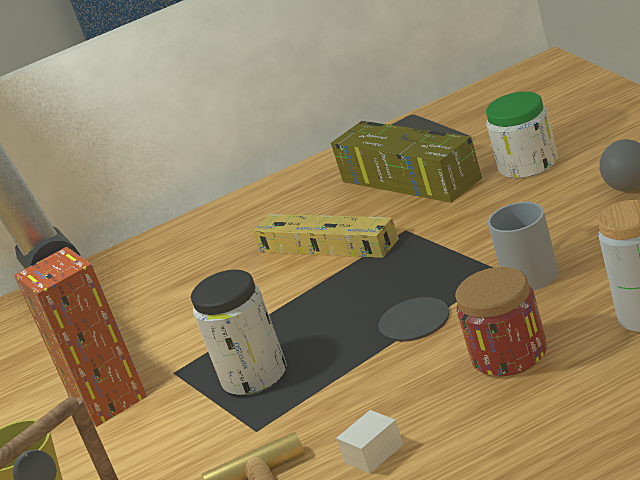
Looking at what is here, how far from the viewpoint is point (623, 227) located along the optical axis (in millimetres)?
1539

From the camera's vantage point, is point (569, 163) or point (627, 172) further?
point (569, 163)

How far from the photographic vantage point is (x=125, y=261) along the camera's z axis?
2119mm

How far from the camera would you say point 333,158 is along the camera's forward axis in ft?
7.279

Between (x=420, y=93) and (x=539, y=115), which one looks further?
(x=420, y=93)

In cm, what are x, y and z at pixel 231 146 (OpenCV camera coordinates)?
(-13.6, -14.3, 224.9)

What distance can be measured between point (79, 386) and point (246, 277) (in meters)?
0.240

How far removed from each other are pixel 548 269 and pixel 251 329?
1.181 feet

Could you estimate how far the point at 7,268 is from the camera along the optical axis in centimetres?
218.2

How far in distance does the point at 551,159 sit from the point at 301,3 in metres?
0.479

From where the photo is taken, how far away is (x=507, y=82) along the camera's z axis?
7.466 ft

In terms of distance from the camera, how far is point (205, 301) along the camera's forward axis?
167.1cm

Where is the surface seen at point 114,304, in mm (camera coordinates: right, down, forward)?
(-282, 89, 2015)

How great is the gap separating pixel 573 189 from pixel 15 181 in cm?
71.9

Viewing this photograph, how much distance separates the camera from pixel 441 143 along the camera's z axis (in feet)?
6.565

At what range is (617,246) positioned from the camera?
155.0 centimetres

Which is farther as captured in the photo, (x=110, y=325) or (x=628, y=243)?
(x=110, y=325)
